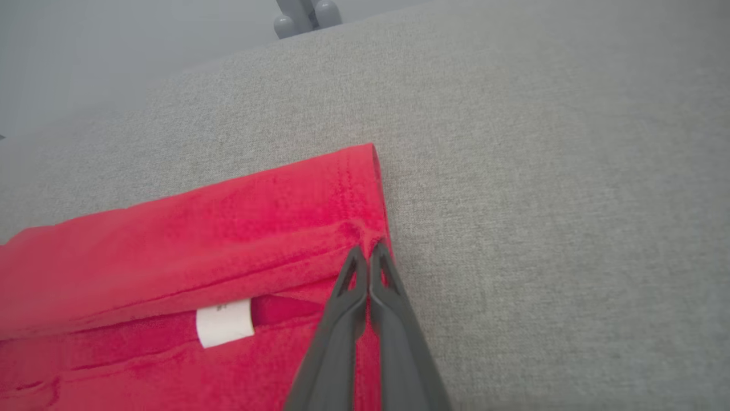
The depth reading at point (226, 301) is 0.119 meters.
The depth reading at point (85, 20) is 0.459 meters.
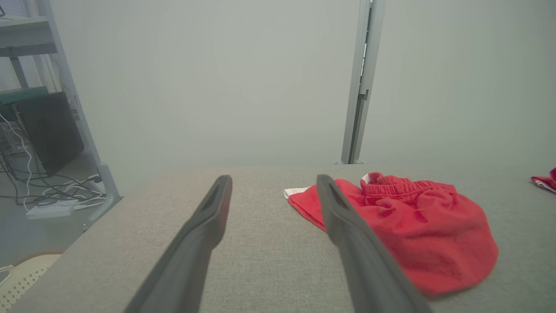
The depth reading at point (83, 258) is 0.261 meters.
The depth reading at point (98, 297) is 0.211 meters.
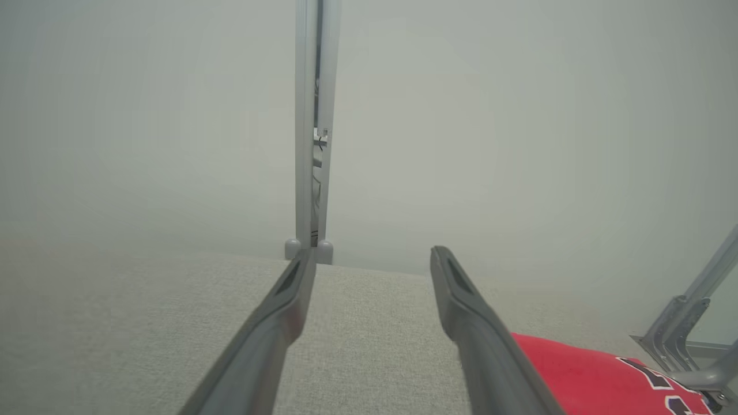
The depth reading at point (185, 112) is 0.557 meters.
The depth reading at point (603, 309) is 0.717 meters.
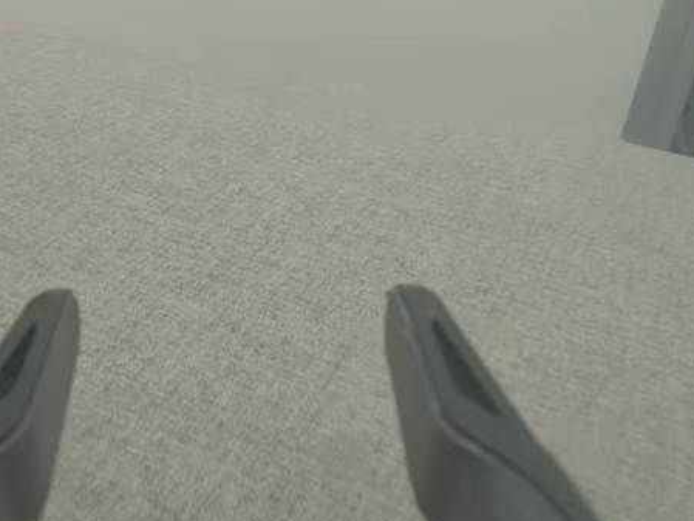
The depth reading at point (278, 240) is 0.185 meters.
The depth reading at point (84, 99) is 0.254 meters.
